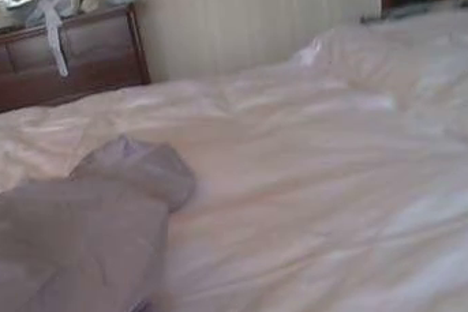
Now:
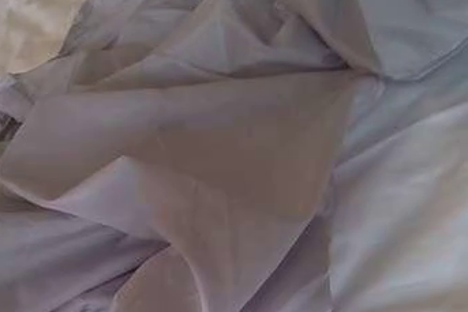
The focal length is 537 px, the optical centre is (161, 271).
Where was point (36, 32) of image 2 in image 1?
[33, 169]
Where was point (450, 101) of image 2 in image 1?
[343, 247]
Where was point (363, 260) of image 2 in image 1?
out of view
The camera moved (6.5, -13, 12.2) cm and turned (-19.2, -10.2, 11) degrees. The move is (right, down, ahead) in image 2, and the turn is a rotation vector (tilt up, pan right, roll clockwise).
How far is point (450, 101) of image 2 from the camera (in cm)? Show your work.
Same point in image 1: (343, 247)
Lens distortion: small
Without the rotation = (343, 247) rotated by (19.2, 10.2, -11) degrees = (452, -6)
Shift in y = -6 − 101 = -107 px
Pixels from centre = -6 − 271 = -277 px
Depth = (focal length × move down − pixels from centre × move ahead) / shift = (537 × (-13) − (-277) × 12.2) / (-107) = (-6981 − (-3379.4)) / (-107) = -3601.6 / (-107) = 33.7 cm
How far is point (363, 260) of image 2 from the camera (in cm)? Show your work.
Same point in image 1: out of view, so can't triangulate
Depth by eye ≈ 30.3 cm
